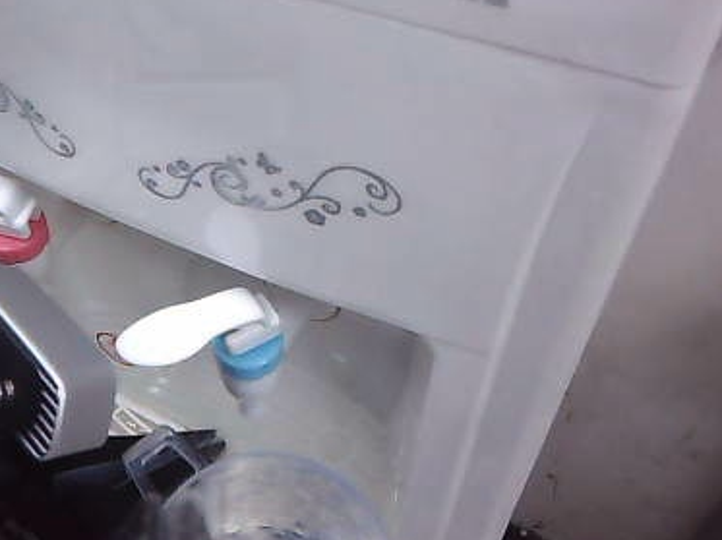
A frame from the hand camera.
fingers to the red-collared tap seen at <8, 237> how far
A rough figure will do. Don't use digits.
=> Twenty-five centimetres
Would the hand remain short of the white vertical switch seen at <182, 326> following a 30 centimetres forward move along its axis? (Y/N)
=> N
